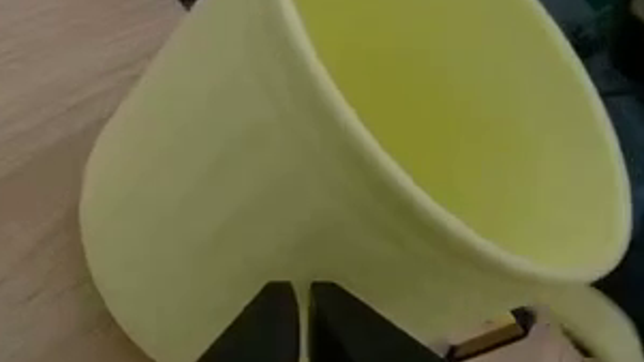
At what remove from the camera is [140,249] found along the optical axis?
0.140m

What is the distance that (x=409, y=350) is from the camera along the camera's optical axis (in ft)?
0.266

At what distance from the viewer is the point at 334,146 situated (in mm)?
101

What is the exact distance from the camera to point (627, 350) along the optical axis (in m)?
0.149

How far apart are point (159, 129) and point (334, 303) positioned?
52 millimetres

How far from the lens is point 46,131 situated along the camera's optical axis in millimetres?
169

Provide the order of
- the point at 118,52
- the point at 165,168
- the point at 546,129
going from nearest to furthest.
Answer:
the point at 165,168
the point at 546,129
the point at 118,52

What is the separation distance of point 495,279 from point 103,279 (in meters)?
0.085

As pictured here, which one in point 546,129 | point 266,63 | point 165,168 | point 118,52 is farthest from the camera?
point 118,52

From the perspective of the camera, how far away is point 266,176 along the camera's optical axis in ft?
0.367

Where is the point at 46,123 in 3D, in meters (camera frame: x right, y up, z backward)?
(-0.070, 0.015, -0.170)

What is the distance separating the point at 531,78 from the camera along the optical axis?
6.24 inches

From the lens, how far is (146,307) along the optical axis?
146 mm

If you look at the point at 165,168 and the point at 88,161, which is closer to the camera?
the point at 165,168

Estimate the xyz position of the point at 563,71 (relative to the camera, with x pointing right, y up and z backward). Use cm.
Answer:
(5.1, 2.3, -15.4)

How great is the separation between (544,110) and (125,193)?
9.2 cm

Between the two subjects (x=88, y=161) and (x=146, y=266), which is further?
(x=88, y=161)

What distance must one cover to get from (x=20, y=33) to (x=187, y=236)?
0.088 metres

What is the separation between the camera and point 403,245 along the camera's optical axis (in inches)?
4.24

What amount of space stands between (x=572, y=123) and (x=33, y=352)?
125mm

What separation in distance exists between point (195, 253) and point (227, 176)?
21 millimetres

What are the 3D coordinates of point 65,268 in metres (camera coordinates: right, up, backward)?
(-0.060, -0.020, -0.154)

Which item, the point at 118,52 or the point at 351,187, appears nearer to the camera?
the point at 351,187
